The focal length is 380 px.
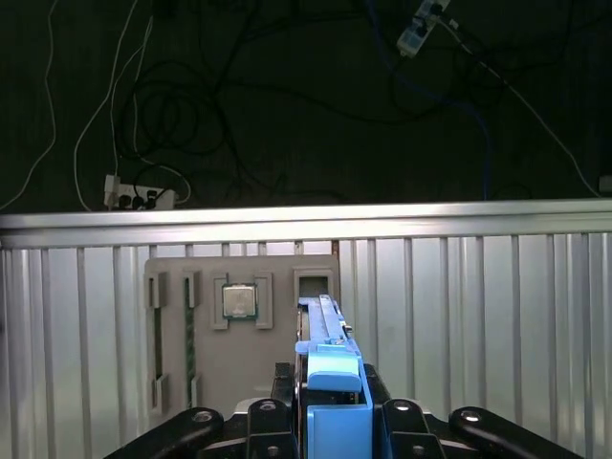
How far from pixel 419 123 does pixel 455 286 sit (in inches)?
38.01

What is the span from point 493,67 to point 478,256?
111.1cm

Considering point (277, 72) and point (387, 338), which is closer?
point (387, 338)

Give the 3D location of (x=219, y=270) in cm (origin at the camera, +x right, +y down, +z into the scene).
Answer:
(-9.2, 3.8, 40.2)

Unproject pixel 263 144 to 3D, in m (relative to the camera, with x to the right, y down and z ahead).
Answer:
(-0.141, -0.296, 1.248)

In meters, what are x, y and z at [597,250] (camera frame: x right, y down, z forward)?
(0.326, 0.017, 0.418)

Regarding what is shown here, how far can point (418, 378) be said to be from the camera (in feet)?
1.364

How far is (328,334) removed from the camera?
166 millimetres

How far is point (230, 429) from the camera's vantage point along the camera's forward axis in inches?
4.01

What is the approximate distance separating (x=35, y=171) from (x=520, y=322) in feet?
4.752

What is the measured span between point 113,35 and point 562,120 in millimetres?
1539

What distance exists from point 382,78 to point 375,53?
0.291ft

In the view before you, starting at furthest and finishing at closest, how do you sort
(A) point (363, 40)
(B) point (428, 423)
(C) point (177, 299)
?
(A) point (363, 40), (C) point (177, 299), (B) point (428, 423)

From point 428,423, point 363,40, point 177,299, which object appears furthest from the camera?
point 363,40

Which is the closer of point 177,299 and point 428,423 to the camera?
point 428,423

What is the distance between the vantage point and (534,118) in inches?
49.75

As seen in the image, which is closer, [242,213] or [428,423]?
[428,423]

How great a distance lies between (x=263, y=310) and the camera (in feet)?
1.298

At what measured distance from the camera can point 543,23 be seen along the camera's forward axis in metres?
1.253

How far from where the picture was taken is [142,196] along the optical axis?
122.0 centimetres

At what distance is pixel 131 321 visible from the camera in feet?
1.348

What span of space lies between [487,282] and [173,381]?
35.7 cm

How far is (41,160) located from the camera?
4.109ft
